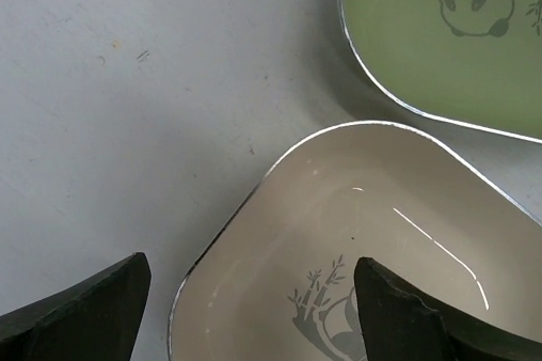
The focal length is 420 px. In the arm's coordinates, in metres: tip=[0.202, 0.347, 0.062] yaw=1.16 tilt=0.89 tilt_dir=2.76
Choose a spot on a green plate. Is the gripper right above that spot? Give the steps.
Green plate: pixel (460, 55)
Where the gripper would land: (257, 256)
Error right in the image: about 0.092 m
Error up in the image: about 0.092 m
Image right, in the arm's axes = (cos(yaw), sin(yaw)) = (cos(1.16), sin(1.16)) = (0.399, 0.917)
Image up, in the arm's axes = (-sin(yaw), cos(yaw)) = (-0.917, 0.399)
Move = error right * image right + error up * image up = 0.092 * (0.399, 0.917) + 0.092 * (-0.917, 0.399) = (-0.048, 0.121) m
Target = tip + move = (0.202, 0.347) + (-0.048, 0.121) = (0.154, 0.468) m
Length of the move = sqrt((-0.048)^2 + 0.121^2) = 0.130 m
Lined up (within 0.02 m)? 0.130 >= 0.02, so no
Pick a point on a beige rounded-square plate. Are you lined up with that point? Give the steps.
Beige rounded-square plate: pixel (396, 225)
Where the gripper would land: (257, 256)
Error right in the image: about 0.064 m
Error up in the image: about 0.015 m
Image right, in the arm's axes = (cos(yaw), sin(yaw)) = (cos(1.16), sin(1.16)) = (0.399, 0.917)
Image up, in the arm's axes = (-sin(yaw), cos(yaw)) = (-0.917, 0.399)
Move = error right * image right + error up * image up = 0.064 * (0.399, 0.917) + 0.015 * (-0.917, 0.399) = (0.012, 0.065) m
Target = tip + move = (0.202, 0.347) + (0.012, 0.065) = (0.214, 0.412) m
Length of the move = sqrt(0.012^2 + 0.065^2) = 0.066 m
Lined up (within 0.02 m)? 0.066 >= 0.02, so no
